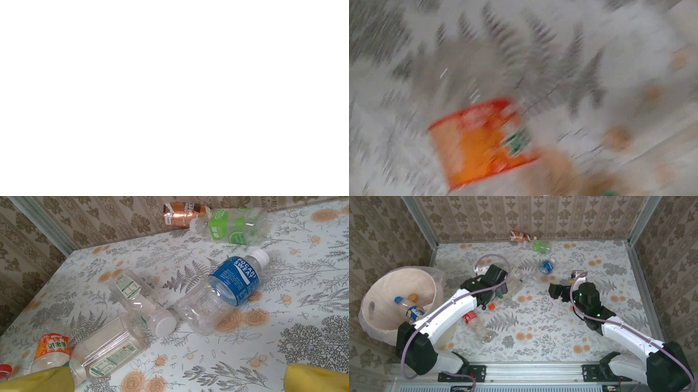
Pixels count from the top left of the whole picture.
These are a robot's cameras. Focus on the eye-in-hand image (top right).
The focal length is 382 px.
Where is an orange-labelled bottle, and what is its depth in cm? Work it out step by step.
Pixel: (483, 155)
Edges: (446, 179), (538, 150)
Size in pixels = √((538 − 446)² + (179 − 150)²) = 96 px
Actual size ≈ 5.6 cm
Distance from the camera = focal length × actual size ÷ size in pixels = 382 × 5.6 ÷ 96 = 22.3 cm
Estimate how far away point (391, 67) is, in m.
0.281
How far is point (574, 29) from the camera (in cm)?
29.0
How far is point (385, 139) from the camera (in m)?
0.269
